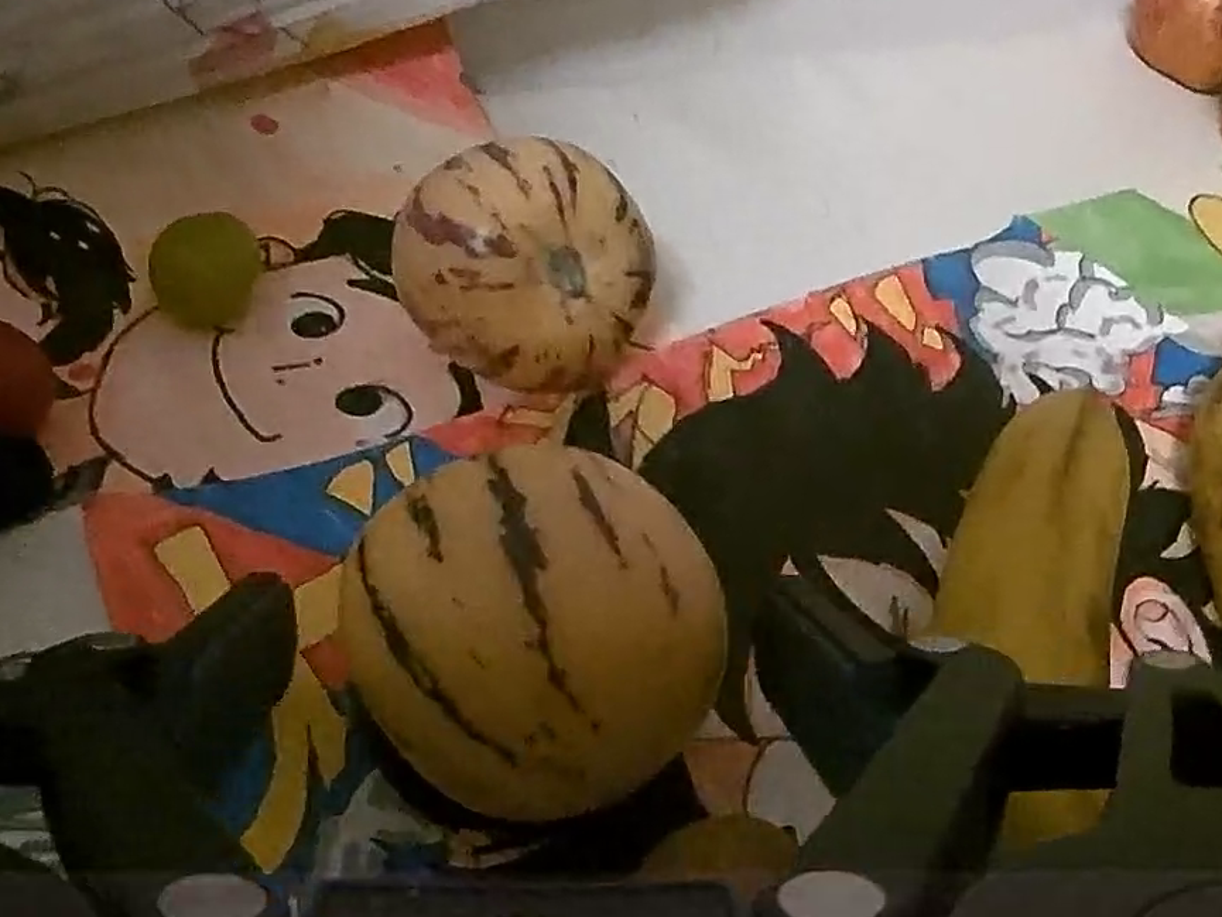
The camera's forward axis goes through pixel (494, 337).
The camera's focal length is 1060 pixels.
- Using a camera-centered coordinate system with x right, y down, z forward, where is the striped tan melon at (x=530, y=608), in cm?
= (0.1, 3.2, 12.6)
